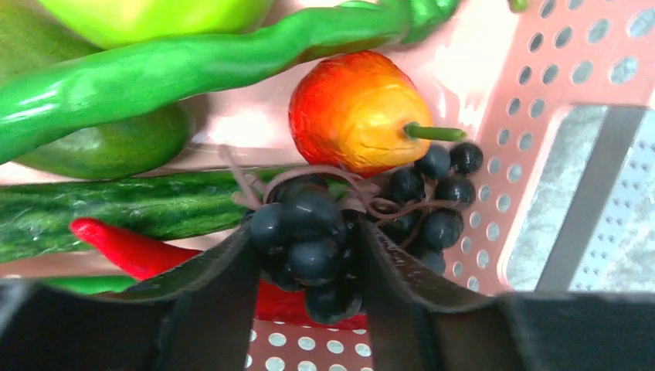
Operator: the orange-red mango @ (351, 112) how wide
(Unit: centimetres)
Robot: 5.7
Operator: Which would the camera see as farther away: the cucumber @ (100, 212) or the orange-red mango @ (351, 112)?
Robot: cucumber
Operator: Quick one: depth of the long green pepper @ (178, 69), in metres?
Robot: 0.103
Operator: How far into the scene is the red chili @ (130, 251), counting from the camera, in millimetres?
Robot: 130
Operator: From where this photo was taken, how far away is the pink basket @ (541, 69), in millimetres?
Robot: 145
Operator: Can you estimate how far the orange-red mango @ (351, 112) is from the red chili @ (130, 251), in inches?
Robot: 4.0
